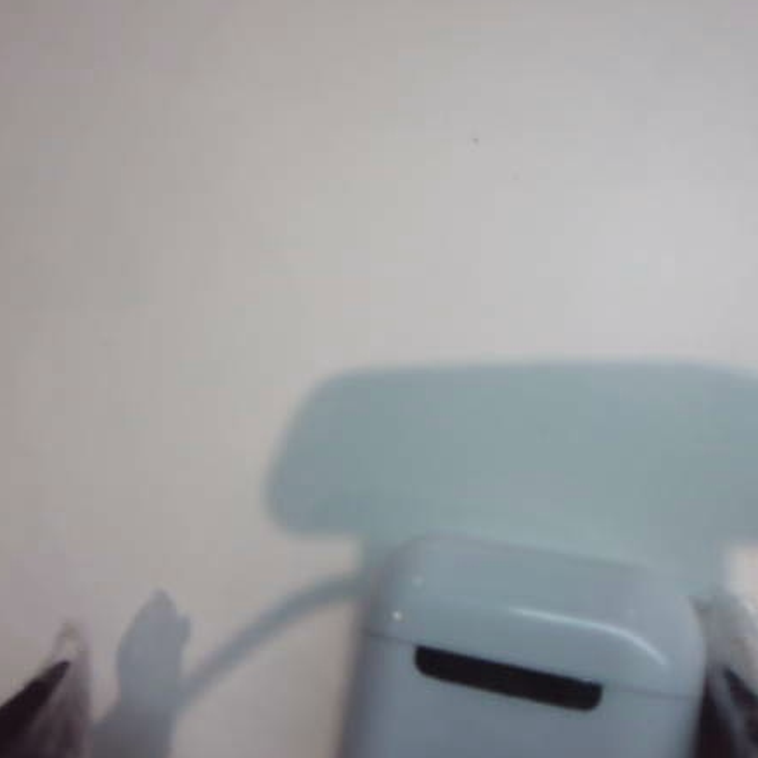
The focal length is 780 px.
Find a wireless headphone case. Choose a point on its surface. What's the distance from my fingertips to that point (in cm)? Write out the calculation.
Where the fingertips would meet: pixel (389, 677), depth ≈ 9.6 cm
Wireless headphone case: pixel (525, 677), depth ≈ 9.1 cm
Forward = object depth - fingertip depth = 9.1 - 9.6 = -0.5 cm
Right of the fingertips ≈ 1.6 cm
Down from the fingertips ≈ -0.2 cm
Straight-line distance = √(forward² + right² + down²) = √((-0.5)² + 1.6² + (-0.2)²) = 1.7 cm
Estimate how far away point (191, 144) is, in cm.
15.3
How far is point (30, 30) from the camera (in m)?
0.172
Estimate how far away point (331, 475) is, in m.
0.127
